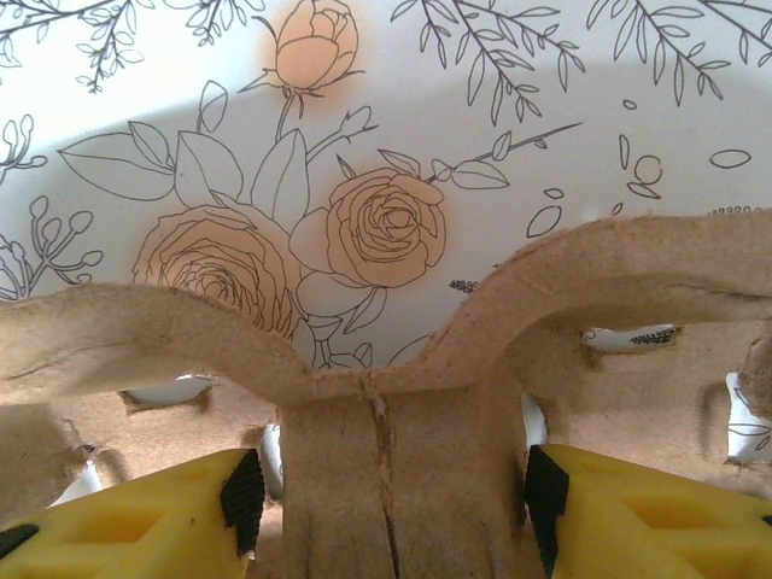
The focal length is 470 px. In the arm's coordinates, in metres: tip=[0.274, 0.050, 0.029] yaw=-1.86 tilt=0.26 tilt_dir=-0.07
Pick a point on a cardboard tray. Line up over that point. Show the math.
Cardboard tray: pixel (410, 446)
Going straight down, the gripper lands at: (395, 468)
Gap right in the picture ≈ 0.003 m
Gap up in the picture ≈ 0.011 m
Picture right, in the arm's axes = (cos(yaw), sin(yaw)) = (cos(-1.86), sin(-1.86)) = (-0.285, -0.958)
Picture up, in the arm's axes = (-sin(yaw), cos(yaw)) = (0.958, -0.285)
Move = gap right × picture right + gap up × picture up = 0.003 × (-0.285, -0.958) + 0.011 × (0.958, -0.285) = (0.010, -0.006) m
Target = tip + move = (0.274, 0.050) + (0.010, -0.006) = (0.284, 0.044) m
Distance to move = √(0.010² + (-0.006)²) = 0.012 m
Lined up already (within 0.02 m)? 0.012 < 0.02, so yes
